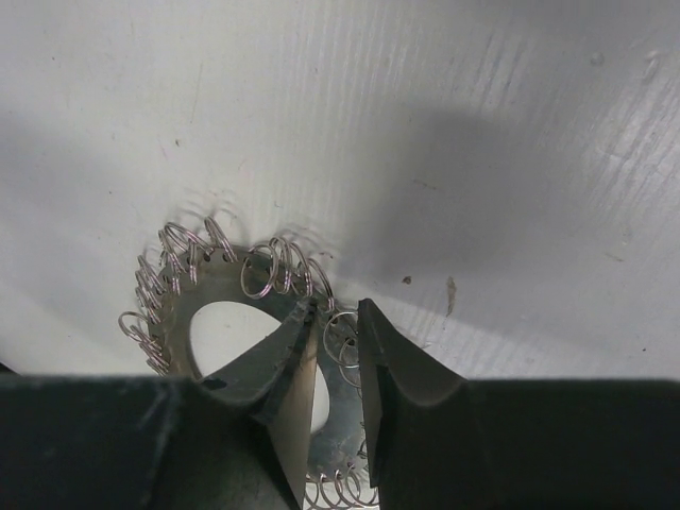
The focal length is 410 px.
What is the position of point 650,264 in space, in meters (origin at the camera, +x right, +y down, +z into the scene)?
(0.088, 0.002, 0.117)

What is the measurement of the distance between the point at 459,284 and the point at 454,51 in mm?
74

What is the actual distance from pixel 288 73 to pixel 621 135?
0.333 ft

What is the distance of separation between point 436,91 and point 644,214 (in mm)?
67

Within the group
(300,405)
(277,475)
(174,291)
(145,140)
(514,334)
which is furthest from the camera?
(174,291)

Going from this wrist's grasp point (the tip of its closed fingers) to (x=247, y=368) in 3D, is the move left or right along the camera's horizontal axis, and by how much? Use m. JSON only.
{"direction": "left", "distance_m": 0.018}

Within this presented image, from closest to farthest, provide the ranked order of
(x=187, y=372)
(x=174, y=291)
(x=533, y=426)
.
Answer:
(x=533, y=426), (x=174, y=291), (x=187, y=372)

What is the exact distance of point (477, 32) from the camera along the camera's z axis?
11.2 cm

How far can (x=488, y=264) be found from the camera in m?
0.14

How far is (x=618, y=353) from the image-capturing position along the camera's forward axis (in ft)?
0.43

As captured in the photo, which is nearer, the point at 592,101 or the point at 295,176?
the point at 592,101

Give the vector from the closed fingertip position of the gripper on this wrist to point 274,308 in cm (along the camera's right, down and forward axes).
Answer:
(-2.9, 0.5, 3.7)

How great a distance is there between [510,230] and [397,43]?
0.217 feet

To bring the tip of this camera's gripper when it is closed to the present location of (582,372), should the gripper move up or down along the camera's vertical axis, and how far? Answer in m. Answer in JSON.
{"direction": "down", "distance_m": 0.021}

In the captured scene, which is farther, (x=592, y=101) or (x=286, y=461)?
(x=592, y=101)

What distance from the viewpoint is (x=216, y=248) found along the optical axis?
0.19 metres

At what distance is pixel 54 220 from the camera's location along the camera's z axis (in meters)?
0.23

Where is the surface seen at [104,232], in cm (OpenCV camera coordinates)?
(-12.6, -1.4, 21.8)

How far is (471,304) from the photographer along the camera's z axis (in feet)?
0.48

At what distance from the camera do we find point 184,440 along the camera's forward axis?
0.04 m

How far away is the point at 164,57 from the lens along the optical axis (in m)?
0.16

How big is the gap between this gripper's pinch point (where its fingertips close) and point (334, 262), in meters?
0.02

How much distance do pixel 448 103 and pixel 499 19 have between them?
0.02 meters

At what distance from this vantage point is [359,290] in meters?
0.16

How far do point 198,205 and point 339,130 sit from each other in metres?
0.08

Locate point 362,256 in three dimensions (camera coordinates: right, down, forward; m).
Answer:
(0.008, -0.001, 0.156)

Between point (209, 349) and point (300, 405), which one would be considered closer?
point (300, 405)
